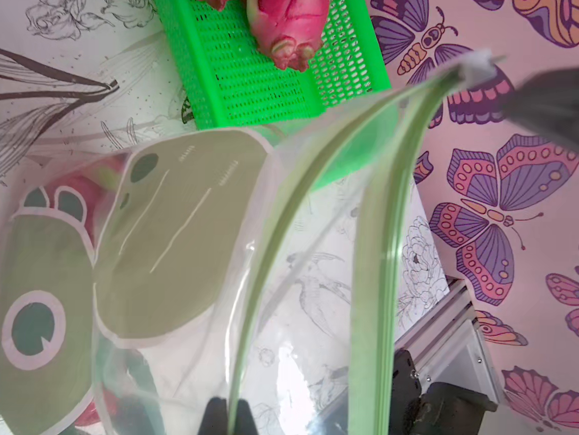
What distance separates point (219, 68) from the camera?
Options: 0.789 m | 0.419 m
0.419 m
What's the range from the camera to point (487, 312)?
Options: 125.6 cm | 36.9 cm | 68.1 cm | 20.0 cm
68.1 cm
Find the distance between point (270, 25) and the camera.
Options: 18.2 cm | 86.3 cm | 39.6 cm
39.6 cm
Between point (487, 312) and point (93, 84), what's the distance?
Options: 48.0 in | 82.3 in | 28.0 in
28.0 in
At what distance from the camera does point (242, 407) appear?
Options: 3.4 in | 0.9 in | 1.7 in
3.4 in
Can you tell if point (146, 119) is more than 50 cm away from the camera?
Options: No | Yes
No
